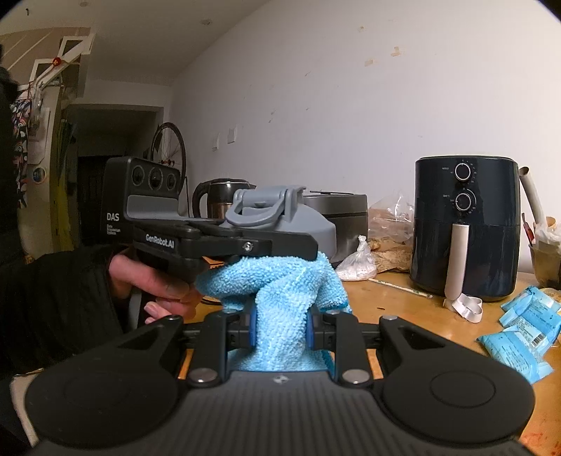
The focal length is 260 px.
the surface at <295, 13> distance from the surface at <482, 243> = 154.9 centimetres
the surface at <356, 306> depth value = 45.9 centimetres
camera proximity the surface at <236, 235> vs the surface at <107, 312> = the surface at <236, 235>
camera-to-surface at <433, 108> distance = 75.4 centimetres
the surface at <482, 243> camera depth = 37.8 centimetres
